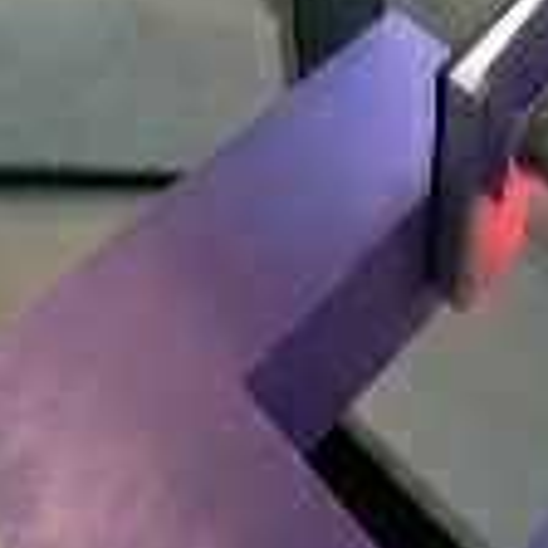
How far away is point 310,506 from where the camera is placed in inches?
5.21

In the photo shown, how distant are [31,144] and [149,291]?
6.32 inches

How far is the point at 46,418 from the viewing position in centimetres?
14.5

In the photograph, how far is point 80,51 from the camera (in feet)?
1.079

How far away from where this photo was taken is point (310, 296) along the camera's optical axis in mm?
157

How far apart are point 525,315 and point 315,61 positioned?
26.6cm

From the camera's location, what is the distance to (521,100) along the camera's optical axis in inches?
5.82

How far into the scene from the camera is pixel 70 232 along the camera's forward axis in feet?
0.949

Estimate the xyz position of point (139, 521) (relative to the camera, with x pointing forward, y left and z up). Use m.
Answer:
(0.133, 0.023, -0.032)

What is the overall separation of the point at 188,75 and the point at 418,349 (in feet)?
0.483

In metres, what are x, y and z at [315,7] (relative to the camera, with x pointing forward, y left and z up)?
(0.189, -0.011, 0.048)

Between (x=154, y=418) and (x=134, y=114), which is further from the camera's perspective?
(x=134, y=114)

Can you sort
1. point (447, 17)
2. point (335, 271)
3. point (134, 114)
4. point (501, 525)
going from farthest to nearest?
1. point (447, 17)
2. point (134, 114)
3. point (501, 525)
4. point (335, 271)

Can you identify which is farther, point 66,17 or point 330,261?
point 66,17

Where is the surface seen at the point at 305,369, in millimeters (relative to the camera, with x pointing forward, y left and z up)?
(162, -7, -15)

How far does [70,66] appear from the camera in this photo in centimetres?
32.3

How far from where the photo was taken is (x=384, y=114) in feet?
0.599

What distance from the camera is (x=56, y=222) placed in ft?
0.960

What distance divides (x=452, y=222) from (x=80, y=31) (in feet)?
0.693

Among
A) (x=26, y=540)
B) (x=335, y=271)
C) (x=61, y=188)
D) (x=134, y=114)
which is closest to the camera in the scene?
(x=26, y=540)

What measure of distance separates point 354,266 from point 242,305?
2.4 cm

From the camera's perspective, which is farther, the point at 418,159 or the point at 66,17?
the point at 66,17

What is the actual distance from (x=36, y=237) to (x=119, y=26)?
0.103 meters
